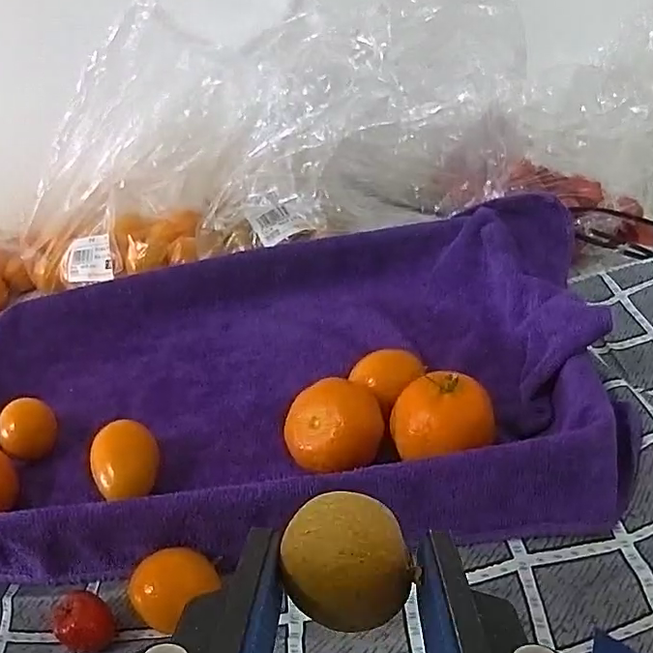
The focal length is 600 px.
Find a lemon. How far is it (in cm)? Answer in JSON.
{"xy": [346, 564], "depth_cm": 10.6}
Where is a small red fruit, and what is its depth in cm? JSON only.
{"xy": [83, 621], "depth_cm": 19.1}
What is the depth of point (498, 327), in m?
0.306
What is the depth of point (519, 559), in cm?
20.5
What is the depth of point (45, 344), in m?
0.354
